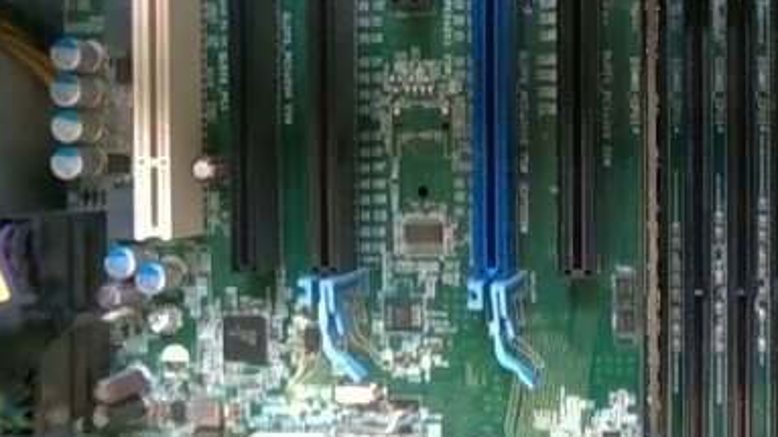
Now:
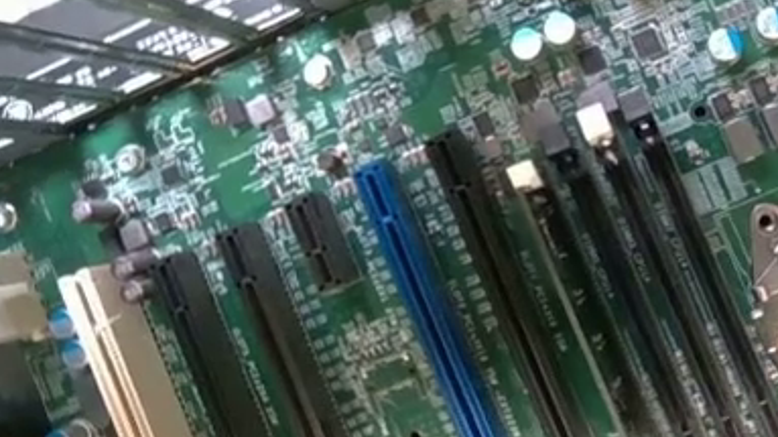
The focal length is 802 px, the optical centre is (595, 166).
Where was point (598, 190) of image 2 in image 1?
[710, 18]
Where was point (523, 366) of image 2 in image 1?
[565, 164]
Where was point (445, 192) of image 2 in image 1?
out of view
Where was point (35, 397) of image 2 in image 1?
[59, 2]
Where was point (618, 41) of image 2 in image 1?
out of view
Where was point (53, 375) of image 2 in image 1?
out of view
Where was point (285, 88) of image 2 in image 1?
out of view
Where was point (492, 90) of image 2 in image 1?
out of view
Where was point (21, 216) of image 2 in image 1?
out of view
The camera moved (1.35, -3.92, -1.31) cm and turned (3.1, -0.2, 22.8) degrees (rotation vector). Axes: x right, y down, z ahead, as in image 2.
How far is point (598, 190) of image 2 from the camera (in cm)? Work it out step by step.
Match in image 1: (710, 18)
Lens distortion: small
Corrected for the turn = (710, 18) rotated by (-3.1, 0.2, -22.8) degrees = (654, 28)
Parallax in y = 28 - 190 = -162 px
Pixels from centre = 28 - 166 = -138 px
Depth = (focal length * move down - pixels from centre * move ahead) / parallax = (802 * (-3.92) - (-138) * (-1.31)) / (-162) = (-3143.84 - 180.78) / (-162) = -3324.62 / (-162) = 20.5 cm
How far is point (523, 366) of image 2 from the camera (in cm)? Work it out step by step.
Match in image 1: (565, 164)
Lens distortion: small
Corrected for the turn = (565, 164) rotated by (-3.1, 0.2, -22.8) degrees = (578, 218)
Parallax in y = 218 - 366 = -148 px
Pixels from centre = 218 - 166 = 52 px
Depth = (focal length * move down - pixels from centre * move ahead) / parallax = (802 * (-3.92) - 52 * (-1.31)) / (-148) = (-3143.84 - (-68.12)) / (-148) = -3075.72 / (-148) = 20.8 cm
